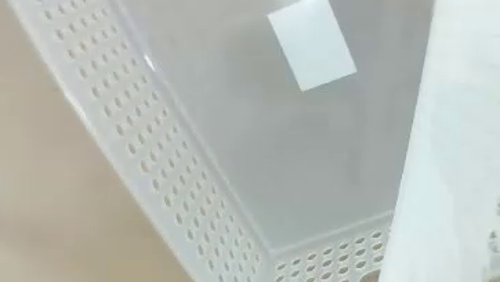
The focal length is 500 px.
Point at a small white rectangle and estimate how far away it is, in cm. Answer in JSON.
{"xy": [304, 25], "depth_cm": 27.3}
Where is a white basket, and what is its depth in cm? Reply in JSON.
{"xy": [281, 260], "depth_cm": 35.2}
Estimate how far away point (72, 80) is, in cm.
22.7
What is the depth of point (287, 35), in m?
0.277
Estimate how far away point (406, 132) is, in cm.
30.2
